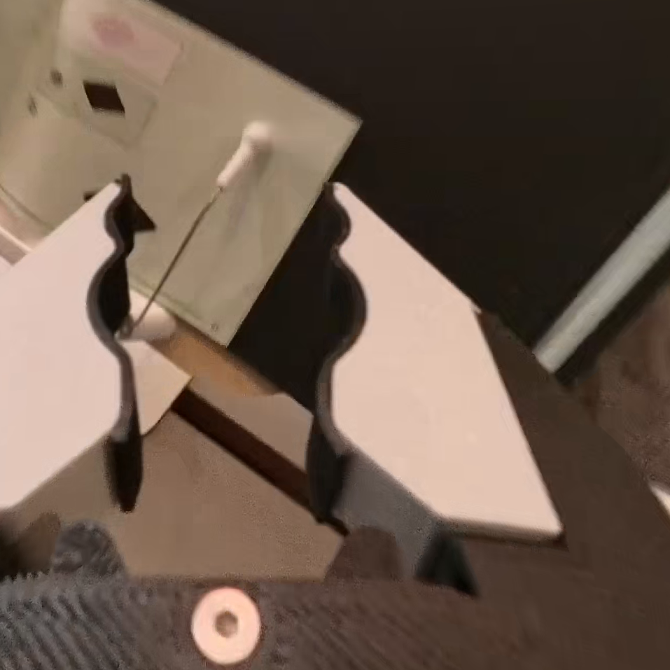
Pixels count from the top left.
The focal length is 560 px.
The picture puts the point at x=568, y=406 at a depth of 86 mm.
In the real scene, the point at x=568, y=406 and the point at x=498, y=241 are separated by 118 mm, point to point.
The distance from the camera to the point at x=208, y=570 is 319 mm.
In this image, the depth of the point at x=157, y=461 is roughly 336 mm.
